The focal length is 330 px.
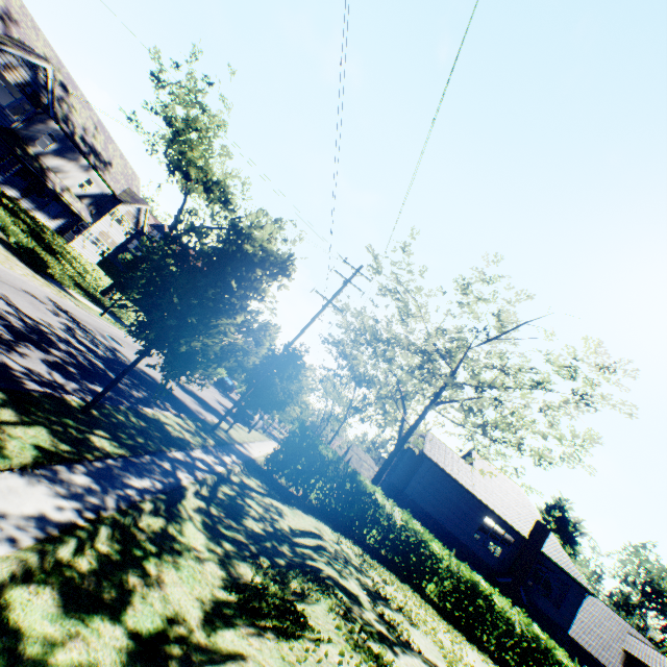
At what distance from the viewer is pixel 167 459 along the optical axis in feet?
29.4

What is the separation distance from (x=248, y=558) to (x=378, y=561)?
10542 mm

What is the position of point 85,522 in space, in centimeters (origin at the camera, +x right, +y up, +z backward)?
(-350, -267, -471)

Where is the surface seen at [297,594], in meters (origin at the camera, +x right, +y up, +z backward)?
(-0.79, -5.74, -7.34)

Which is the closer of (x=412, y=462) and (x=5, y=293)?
(x=5, y=293)

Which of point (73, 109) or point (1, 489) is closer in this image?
point (1, 489)

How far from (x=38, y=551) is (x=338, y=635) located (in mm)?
5213

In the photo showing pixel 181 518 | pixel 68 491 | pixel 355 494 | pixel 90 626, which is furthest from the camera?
pixel 355 494

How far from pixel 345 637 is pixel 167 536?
151 inches

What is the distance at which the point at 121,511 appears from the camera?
5.52m

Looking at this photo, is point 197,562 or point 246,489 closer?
point 197,562

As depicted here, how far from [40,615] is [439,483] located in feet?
92.6

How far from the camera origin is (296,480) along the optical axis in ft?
58.6

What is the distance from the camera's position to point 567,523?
58.8 m

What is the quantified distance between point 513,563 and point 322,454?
1984cm

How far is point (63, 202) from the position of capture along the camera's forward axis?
31.5 metres

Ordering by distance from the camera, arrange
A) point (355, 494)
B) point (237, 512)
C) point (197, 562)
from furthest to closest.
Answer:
point (355, 494)
point (237, 512)
point (197, 562)

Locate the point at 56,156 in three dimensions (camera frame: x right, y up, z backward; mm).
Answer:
(-23815, 15204, -28703)

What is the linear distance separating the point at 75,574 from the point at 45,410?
148 inches

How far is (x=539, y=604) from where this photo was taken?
25203 mm

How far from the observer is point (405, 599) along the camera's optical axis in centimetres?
1245

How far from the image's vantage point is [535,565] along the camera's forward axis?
26.0 meters

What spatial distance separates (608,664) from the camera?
2438 cm
